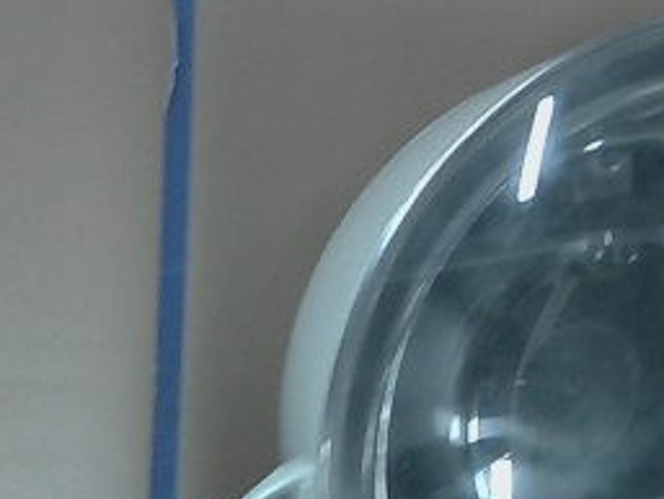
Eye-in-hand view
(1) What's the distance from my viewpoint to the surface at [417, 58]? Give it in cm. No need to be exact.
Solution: About 45 cm.
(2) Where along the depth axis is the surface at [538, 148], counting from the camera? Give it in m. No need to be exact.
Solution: About 0.33 m.
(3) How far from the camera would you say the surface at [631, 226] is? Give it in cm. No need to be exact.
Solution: About 40 cm.
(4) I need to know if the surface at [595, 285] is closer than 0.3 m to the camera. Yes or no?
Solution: No.
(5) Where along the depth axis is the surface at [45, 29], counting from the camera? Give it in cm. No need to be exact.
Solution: About 44 cm.
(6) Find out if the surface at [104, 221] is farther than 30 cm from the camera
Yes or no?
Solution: Yes.
